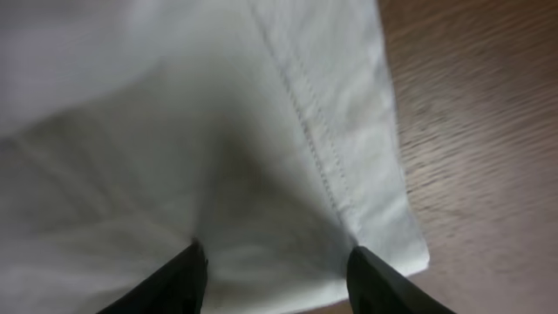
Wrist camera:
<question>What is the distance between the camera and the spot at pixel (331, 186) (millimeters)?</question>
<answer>The camera is 100mm from the spot at pixel (331, 186).</answer>
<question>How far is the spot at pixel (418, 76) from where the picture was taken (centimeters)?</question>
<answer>Somewhere near 9.0cm.</answer>
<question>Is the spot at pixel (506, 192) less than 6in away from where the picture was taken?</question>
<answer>yes</answer>
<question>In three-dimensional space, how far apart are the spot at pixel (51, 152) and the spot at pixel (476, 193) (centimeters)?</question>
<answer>Roughly 15.0cm.</answer>
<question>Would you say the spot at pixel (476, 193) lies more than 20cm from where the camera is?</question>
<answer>no</answer>
